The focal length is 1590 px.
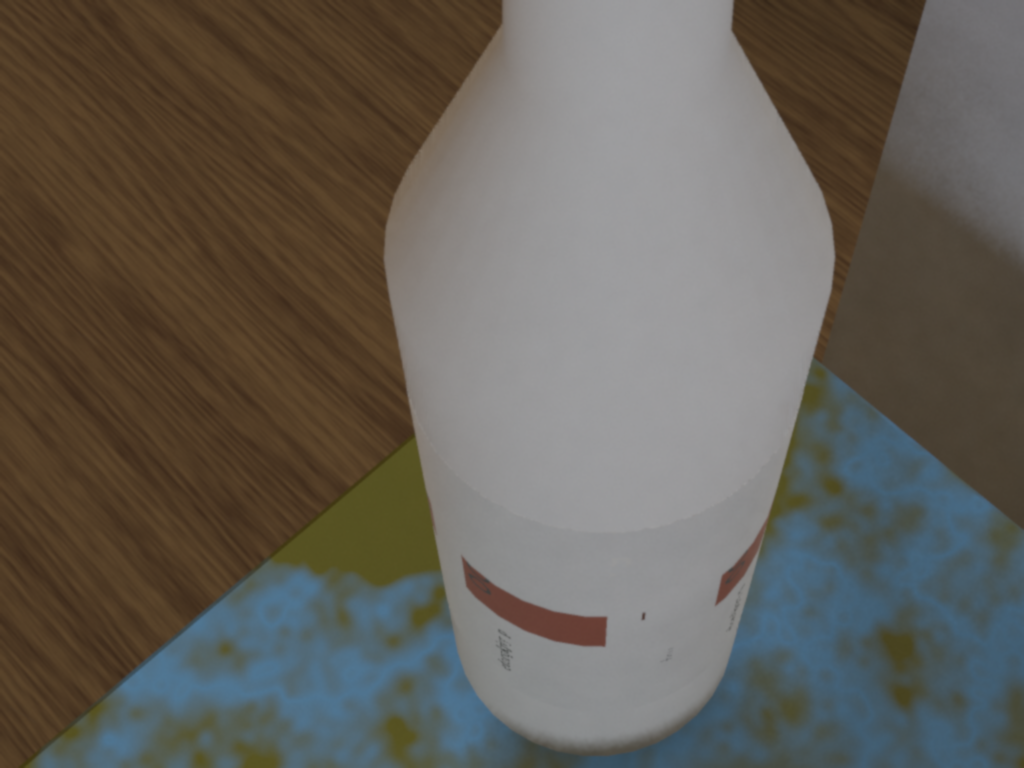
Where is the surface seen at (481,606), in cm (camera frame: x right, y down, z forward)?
(-0.7, 4.8, 34.6)

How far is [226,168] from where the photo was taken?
149.6 cm

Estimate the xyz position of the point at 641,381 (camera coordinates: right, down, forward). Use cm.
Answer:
(2.0, 0.0, 24.4)

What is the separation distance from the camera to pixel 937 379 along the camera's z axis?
0.725m

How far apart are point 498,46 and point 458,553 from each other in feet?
0.438

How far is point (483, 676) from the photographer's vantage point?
398mm

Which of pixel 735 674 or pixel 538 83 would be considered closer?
pixel 538 83

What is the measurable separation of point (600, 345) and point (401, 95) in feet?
4.346

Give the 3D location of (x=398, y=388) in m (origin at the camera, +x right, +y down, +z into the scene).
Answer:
(-0.098, 0.004, 1.380)

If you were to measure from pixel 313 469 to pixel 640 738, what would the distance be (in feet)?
3.151

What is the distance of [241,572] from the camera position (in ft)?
4.278

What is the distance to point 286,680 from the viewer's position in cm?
42.8

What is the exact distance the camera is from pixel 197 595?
1296 millimetres

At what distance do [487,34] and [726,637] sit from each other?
125.3 cm

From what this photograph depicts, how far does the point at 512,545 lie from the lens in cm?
30.0

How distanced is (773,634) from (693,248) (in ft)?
0.725

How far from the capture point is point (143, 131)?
152.0 centimetres

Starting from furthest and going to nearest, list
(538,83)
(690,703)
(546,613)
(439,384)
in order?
1. (690,703)
2. (546,613)
3. (439,384)
4. (538,83)

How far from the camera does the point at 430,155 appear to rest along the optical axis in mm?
252

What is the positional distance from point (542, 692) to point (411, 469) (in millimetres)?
101

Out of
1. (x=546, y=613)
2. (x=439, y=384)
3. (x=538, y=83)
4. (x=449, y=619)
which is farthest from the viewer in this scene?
(x=449, y=619)

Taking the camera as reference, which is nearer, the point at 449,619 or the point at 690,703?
the point at 690,703
